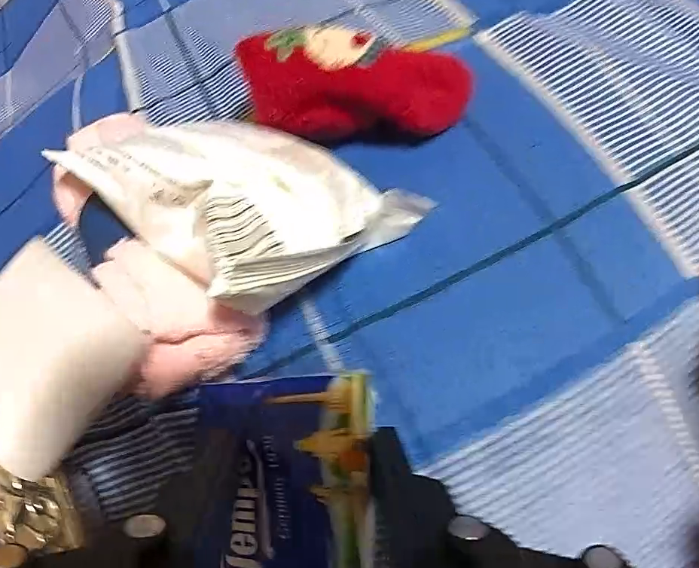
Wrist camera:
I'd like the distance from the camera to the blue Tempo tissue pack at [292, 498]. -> I'd say 4.1 inches.
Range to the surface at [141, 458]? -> Approximately 5.7 inches.
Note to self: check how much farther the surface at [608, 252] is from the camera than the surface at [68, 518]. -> About 1.7 inches.
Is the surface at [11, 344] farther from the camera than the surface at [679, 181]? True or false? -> false
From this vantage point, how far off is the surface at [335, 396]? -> Looks like 4.6 inches.
